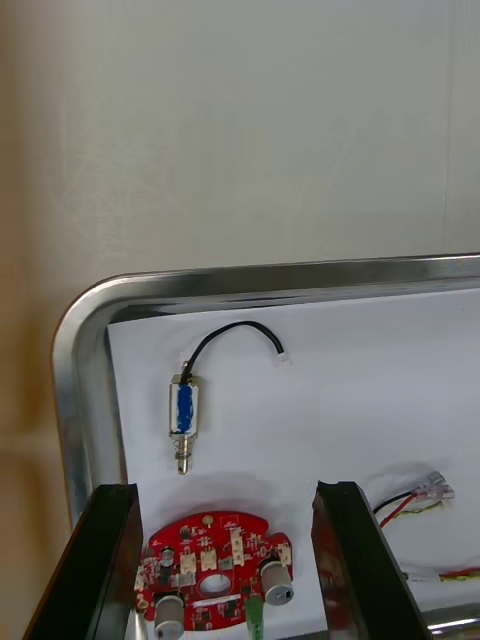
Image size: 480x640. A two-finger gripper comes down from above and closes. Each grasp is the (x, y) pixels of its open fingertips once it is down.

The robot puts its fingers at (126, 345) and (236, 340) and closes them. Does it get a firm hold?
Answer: No

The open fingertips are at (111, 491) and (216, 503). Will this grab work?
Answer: No

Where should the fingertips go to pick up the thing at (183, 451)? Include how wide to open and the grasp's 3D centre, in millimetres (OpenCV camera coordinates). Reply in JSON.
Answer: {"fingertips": [[147, 399], [219, 407]], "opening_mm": 39, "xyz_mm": [-25, 50, 211]}

